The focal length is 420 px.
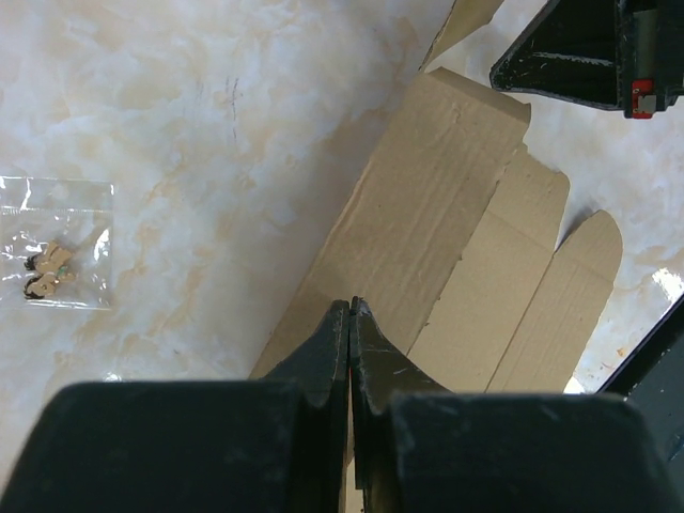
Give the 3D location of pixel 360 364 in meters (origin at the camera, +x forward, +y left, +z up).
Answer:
(0.088, -0.003, -0.023)

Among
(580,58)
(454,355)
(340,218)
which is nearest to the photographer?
(340,218)

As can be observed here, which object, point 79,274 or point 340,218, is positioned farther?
point 79,274

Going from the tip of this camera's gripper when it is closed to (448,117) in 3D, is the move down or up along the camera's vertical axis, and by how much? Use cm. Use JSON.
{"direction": "up", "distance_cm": 7.5}

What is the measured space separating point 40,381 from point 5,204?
9.5cm

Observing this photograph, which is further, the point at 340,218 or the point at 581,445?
the point at 340,218

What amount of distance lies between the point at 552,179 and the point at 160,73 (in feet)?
0.827

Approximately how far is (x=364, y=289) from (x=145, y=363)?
0.478 feet

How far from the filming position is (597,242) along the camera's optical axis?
11.33 inches

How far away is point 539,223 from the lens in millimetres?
280

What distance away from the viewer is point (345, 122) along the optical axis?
251 millimetres

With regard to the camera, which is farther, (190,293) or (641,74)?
(190,293)

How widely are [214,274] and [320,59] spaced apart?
0.141m

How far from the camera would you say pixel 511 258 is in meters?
0.278

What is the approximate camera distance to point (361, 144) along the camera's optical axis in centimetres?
25.4

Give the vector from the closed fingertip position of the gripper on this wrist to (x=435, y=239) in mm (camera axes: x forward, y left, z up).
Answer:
(23, -35, 26)

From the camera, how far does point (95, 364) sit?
0.748 ft

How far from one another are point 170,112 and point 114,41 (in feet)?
0.150

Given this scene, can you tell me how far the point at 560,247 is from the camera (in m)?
0.286

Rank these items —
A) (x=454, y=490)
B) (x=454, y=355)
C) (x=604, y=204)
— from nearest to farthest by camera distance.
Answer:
1. (x=454, y=490)
2. (x=454, y=355)
3. (x=604, y=204)

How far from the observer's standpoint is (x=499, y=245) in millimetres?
275

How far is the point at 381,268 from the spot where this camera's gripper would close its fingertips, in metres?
0.027

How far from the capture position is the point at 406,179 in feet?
0.553

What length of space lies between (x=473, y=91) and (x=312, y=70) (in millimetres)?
114

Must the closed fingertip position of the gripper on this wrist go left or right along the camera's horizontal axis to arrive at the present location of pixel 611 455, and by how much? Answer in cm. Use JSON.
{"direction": "right", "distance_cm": 1.9}

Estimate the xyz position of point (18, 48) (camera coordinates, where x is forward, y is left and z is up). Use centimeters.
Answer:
(21.3, 16.9, 10.7)

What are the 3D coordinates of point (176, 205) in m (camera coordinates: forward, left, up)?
(0.233, 0.095, 0.029)
